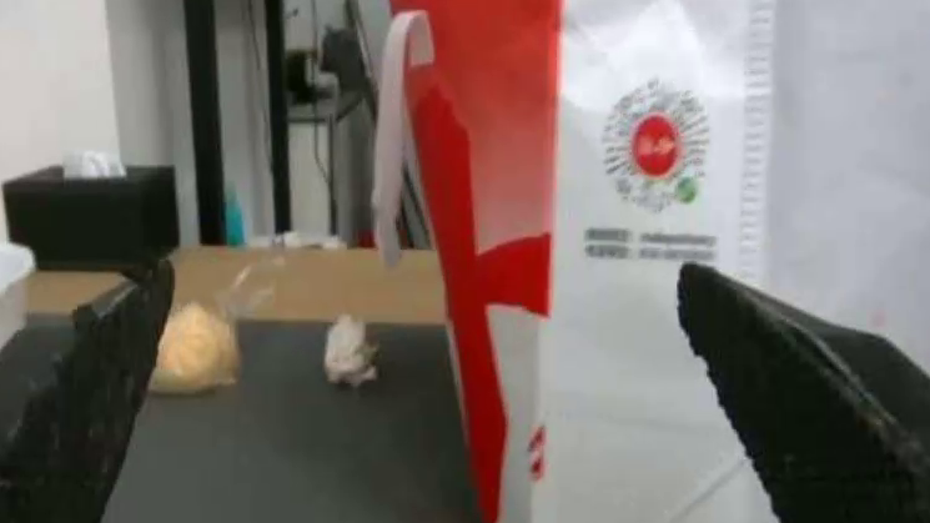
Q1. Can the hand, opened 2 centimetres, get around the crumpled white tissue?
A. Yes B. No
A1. B

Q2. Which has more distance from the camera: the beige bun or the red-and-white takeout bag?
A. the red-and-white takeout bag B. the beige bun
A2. B

